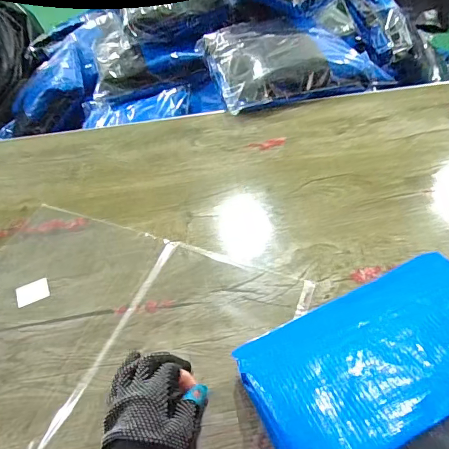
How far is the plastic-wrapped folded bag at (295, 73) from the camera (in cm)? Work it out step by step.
Opposite edges: (226, 109), (393, 77)
Actual size ≈ 32.7 cm
Size in the image = √((393 − 226)² + (109 − 77)²) = 170 px
Focal length ≈ 410 px
Depth = focal length × actual size / size in the image = 410 × 32.7 / 170 = 78.9 cm
